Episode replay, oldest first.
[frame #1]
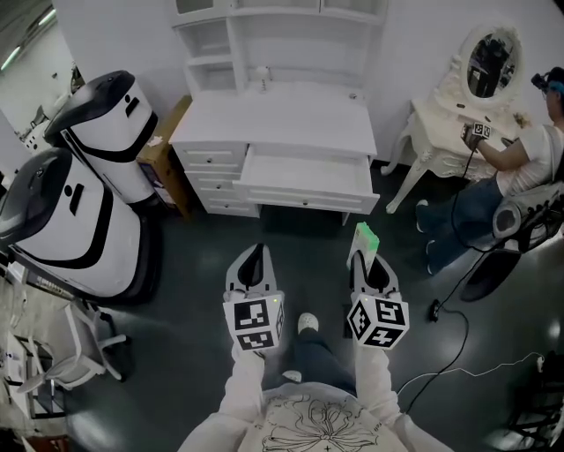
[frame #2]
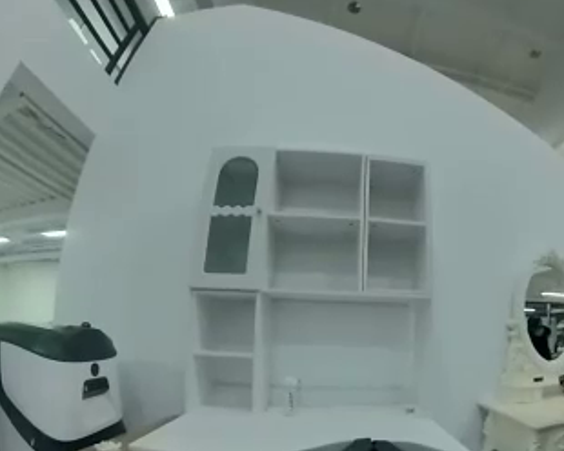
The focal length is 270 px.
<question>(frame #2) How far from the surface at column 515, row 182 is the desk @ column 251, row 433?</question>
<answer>It's about 1.94 m.</answer>
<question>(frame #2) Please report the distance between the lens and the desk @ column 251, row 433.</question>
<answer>Close to 0.78 m.</answer>
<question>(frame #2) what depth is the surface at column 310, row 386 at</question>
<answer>About 1.15 m.</answer>
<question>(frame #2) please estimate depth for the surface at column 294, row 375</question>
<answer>Close to 1.18 m.</answer>
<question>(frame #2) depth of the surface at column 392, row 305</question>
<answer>Approximately 1.22 m.</answer>
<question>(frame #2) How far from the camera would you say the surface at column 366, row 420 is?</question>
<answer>Roughly 0.84 m from the viewpoint.</answer>
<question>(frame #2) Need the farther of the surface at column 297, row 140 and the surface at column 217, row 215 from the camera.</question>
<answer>The surface at column 297, row 140, I'd say.</answer>
